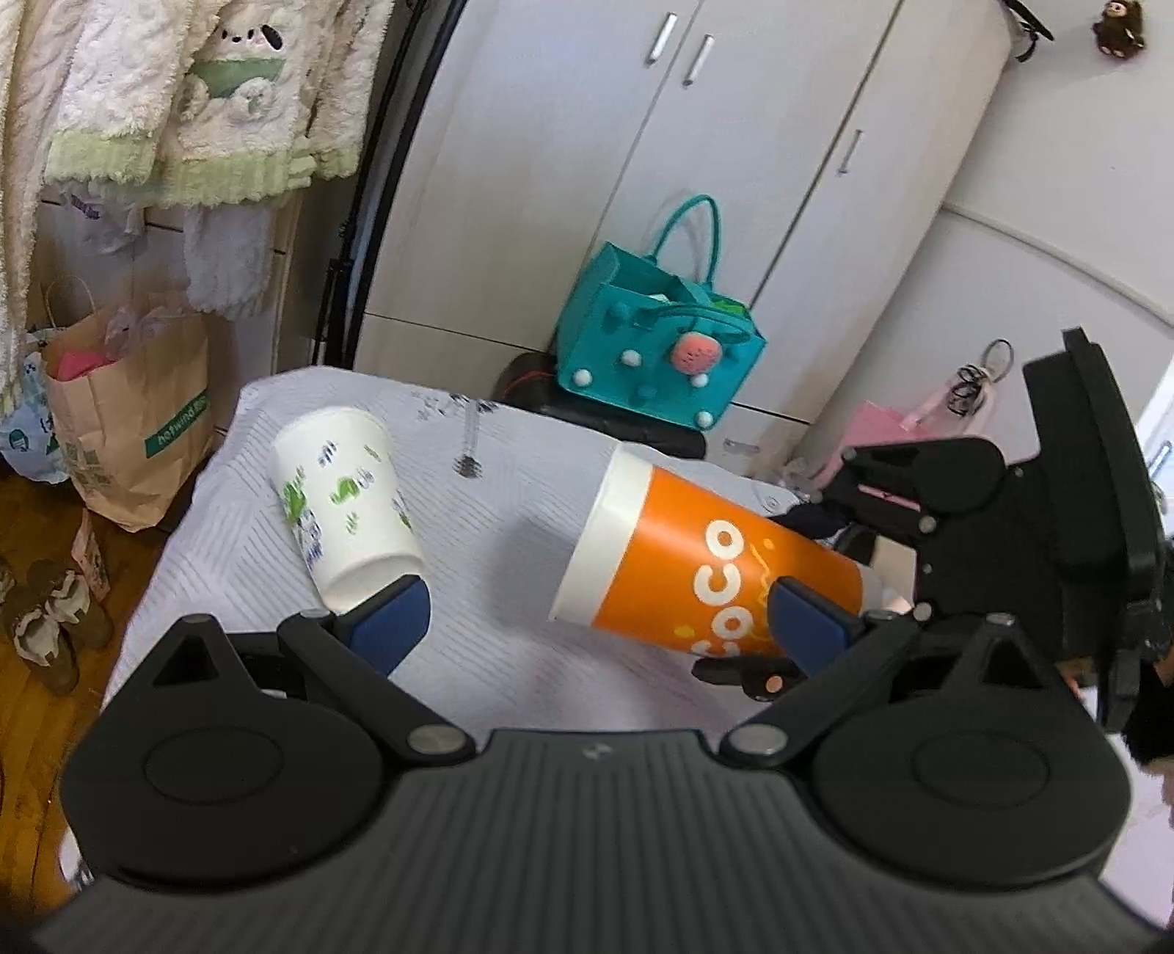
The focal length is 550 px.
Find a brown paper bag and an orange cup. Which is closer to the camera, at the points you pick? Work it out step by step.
Brown paper bag: at (132, 425), depth ≈ 63.2 cm
Orange cup: at (670, 564), depth ≈ 18.5 cm
Compare the depths: 18.5 < 63.2
Closer: orange cup
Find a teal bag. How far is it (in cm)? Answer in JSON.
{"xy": [646, 339], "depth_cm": 80.0}
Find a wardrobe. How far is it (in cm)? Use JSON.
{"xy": [564, 124], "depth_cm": 74.7}
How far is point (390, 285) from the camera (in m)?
0.841
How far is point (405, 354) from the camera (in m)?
0.925
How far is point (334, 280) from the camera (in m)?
1.027
